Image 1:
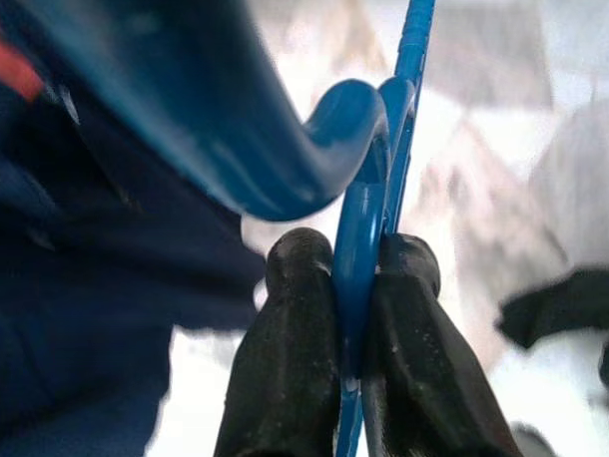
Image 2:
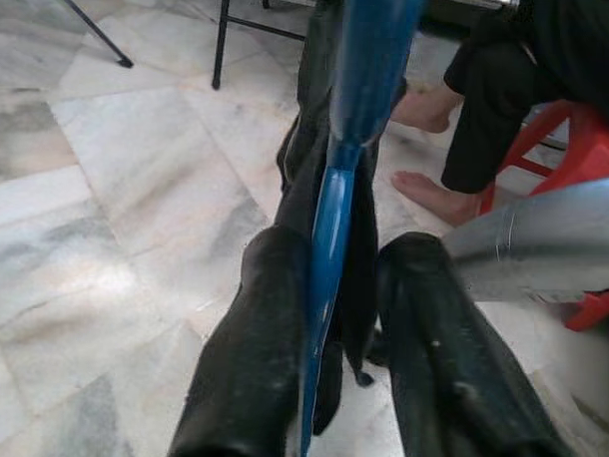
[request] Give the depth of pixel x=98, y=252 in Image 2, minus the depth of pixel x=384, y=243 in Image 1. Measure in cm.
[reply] 77.8 cm
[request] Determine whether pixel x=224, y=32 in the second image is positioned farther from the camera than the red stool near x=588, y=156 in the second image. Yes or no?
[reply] yes
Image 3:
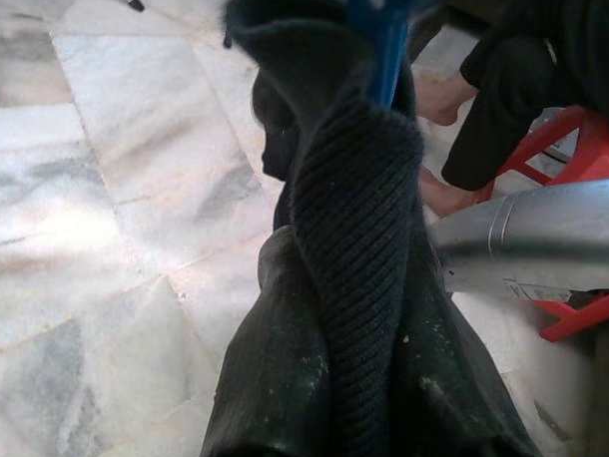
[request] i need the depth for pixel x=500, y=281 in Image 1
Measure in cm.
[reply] approx. 67.3 cm
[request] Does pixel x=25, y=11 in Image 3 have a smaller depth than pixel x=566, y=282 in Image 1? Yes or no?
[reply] no
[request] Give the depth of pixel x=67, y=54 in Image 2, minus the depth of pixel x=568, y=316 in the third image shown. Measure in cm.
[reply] 23.2 cm
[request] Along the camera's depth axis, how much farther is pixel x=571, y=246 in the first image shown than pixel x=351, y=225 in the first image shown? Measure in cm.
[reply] approx. 58.5 cm
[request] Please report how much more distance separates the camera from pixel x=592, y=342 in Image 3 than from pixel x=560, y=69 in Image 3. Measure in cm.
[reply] approx. 30.6 cm
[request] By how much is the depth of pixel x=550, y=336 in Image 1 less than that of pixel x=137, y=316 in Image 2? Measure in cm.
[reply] 17.7 cm
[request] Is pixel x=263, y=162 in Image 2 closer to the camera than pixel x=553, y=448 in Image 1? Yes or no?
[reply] no
